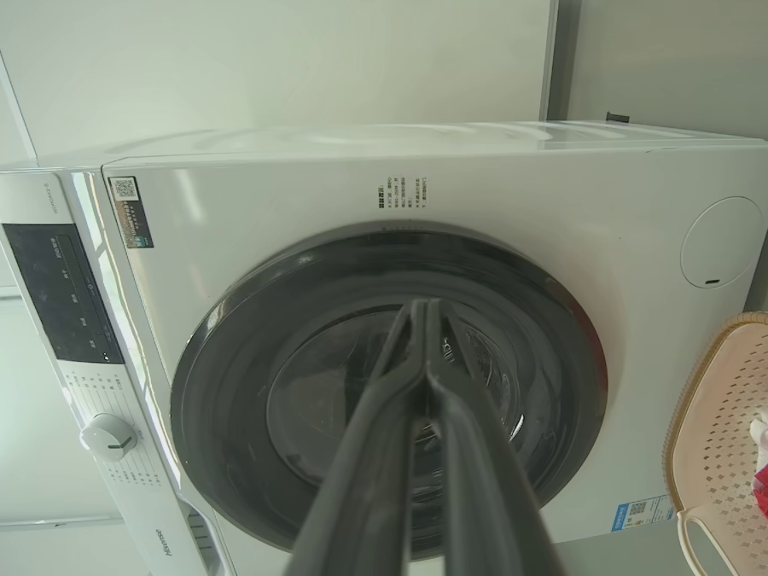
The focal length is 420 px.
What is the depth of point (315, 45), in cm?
90.6
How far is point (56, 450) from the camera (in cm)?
139.5
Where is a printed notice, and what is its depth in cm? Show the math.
Pixel: (401, 190)
Opposite edges: (377, 192), (427, 192)
Size in pixels = 427 - 377 = 50 px
Physical size: about 4.7 cm
Depth = focal length * physical size / size in pixels = 420 * 4.7 / 50 = 39.5 cm
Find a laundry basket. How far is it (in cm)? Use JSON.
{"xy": [742, 378], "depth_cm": 45.4}
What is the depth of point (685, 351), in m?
0.525
